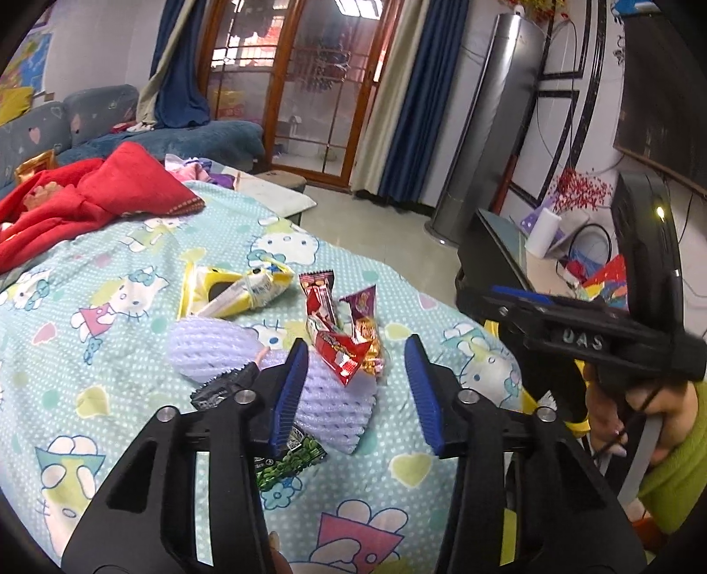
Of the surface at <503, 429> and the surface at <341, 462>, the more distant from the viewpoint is the surface at <341, 462>.
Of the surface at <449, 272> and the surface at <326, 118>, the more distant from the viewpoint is the surface at <326, 118>.
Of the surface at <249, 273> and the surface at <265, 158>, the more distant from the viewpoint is the surface at <265, 158>.
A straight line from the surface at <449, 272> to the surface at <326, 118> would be one hundred sixty-two centimetres long.
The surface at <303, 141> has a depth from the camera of two hundred sixteen centimetres.
